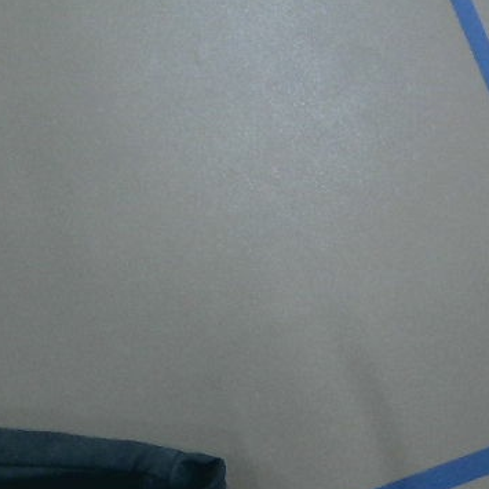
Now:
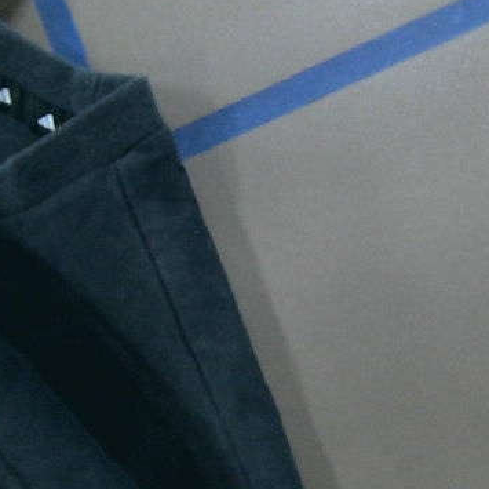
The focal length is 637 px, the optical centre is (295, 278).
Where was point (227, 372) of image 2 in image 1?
out of view
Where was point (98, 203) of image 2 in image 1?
out of view
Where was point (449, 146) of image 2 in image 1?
out of view
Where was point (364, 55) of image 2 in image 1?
out of view
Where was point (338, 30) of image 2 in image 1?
out of view
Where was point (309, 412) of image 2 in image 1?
out of view
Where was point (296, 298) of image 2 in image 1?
out of view
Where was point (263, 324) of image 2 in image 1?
out of view
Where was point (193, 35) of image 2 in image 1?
out of view
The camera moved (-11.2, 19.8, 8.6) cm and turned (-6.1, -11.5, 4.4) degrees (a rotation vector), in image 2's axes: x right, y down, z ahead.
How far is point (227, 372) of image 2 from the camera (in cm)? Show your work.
In image 1: out of view, so can't triangulate
Depth by eye ≈ 16.9 cm
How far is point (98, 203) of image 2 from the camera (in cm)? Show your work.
In image 1: out of view, so can't triangulate
Depth by eye ≈ 17.4 cm
